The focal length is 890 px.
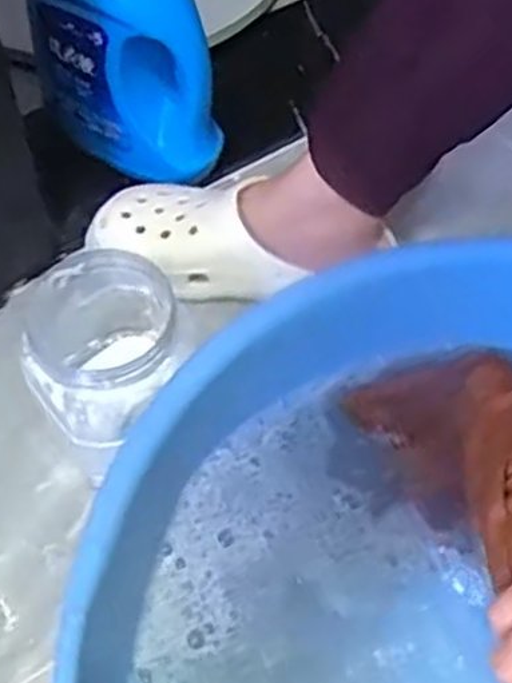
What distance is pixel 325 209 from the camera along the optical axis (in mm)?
644

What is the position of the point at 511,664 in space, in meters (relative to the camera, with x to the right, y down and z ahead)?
(0.124, 0.156, 0.458)

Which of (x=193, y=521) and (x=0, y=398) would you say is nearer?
(x=193, y=521)

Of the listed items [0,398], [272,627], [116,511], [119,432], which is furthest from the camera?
[0,398]

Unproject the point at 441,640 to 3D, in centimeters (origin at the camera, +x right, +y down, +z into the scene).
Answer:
(10.2, 16.3, 51.3)

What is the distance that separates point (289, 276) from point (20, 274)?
224 mm

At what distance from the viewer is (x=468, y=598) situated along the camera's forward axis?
52.0 cm

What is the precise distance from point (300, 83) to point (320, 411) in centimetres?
44.0

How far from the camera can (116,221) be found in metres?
0.698

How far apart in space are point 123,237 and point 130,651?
0.314 m

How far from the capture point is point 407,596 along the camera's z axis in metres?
0.525

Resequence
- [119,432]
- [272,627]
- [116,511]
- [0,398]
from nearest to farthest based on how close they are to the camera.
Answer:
[116,511], [272,627], [119,432], [0,398]

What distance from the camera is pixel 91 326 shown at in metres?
0.651

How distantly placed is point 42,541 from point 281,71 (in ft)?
1.707

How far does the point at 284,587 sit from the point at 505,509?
133mm

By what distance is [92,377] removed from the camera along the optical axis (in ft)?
1.740

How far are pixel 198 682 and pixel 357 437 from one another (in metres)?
0.171

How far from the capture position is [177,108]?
28.12 inches

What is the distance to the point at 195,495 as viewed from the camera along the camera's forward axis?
53.6cm

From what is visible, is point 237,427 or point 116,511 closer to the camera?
point 116,511

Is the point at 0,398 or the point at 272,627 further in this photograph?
the point at 0,398

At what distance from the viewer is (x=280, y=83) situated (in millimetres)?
894

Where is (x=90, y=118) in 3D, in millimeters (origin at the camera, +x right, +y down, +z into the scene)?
(-139, -186, 726)
